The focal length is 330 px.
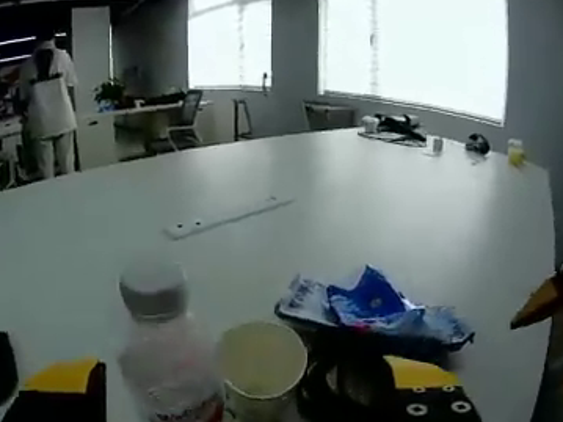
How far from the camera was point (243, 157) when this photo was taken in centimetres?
109.0

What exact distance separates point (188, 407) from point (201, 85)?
4824 millimetres

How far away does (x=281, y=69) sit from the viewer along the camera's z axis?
3.37 meters

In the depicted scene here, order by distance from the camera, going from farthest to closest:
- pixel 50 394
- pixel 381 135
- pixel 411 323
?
pixel 381 135, pixel 411 323, pixel 50 394

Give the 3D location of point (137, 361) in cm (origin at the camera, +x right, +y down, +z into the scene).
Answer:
(-6.7, 7.3, 13.5)

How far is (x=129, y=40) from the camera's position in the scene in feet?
17.90

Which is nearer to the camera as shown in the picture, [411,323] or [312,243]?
[411,323]

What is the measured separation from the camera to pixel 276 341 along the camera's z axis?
244mm

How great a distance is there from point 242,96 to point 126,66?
3541 millimetres

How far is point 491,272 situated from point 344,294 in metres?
0.30

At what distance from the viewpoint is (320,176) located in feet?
3.03

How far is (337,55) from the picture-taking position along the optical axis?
9.440 ft

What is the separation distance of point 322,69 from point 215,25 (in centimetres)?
188.8

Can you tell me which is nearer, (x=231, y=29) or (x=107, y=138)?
(x=107, y=138)

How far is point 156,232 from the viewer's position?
55.7 centimetres

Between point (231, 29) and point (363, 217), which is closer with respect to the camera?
point (363, 217)

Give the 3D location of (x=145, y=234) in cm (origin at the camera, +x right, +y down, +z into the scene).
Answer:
(-23.9, 4.1, 54.5)

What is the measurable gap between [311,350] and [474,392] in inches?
7.32

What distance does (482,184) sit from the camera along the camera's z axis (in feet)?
3.20

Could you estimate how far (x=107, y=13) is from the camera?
4.58 meters

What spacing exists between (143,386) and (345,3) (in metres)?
3.27

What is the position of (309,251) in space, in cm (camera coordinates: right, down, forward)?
(4.6, 6.5, 52.5)

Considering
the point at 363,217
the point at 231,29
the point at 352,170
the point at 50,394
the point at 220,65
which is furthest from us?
the point at 220,65
